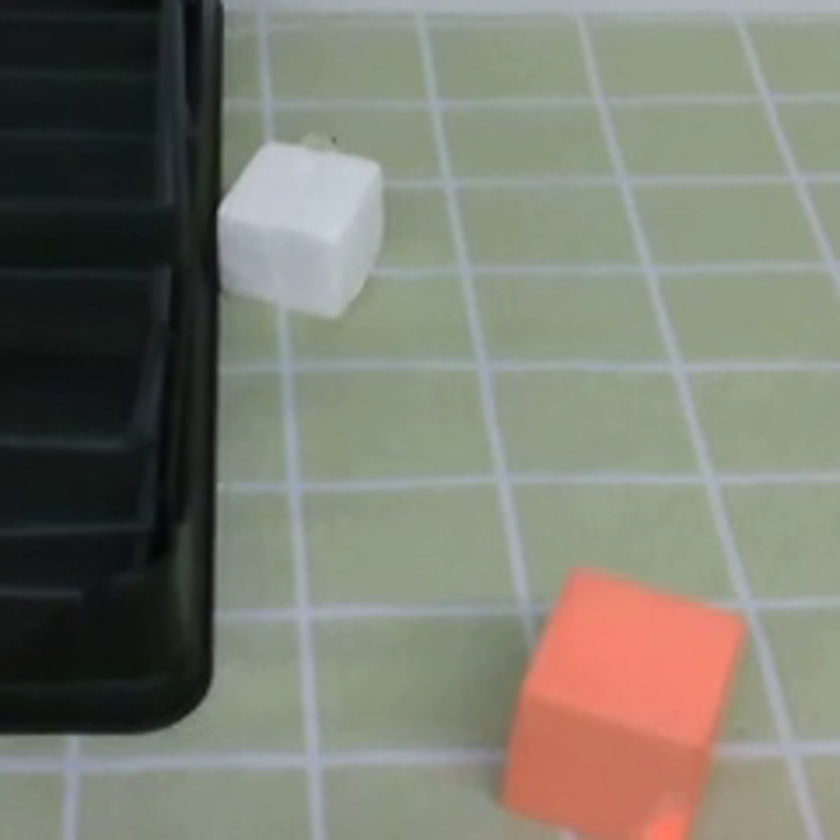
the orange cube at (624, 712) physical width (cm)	3.5
